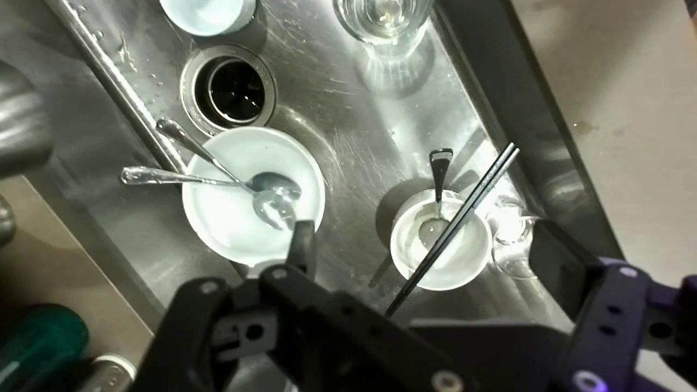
Q1. Depth estimate for the bowl at pixel 250,234, please. Measure in inches. Digits only.
A1. 19.6

Q2. Report the depth value at the cup at pixel 436,272. Measure in inches. Digits only.
A2. 19.0

Q3. Could you estimate how far the surface at 289,257 is from the camera in inches? Digits only.
A3. 5.0

Q4. What's the distance from my viewpoint to the surface at 546,256 in inches? Digits only.
A4. 5.8

Q5. does the camera sit more than 30 inches from the surface at 40,135
A5. No

Q6. What is the Euclidean distance between the surface at 13,176 and the cup at pixel 436,272 in inches? Digits only.
A6. 16.8

Q7. Camera distance of the surface at 53,210 in inches? Digits only.
A7. 13.6

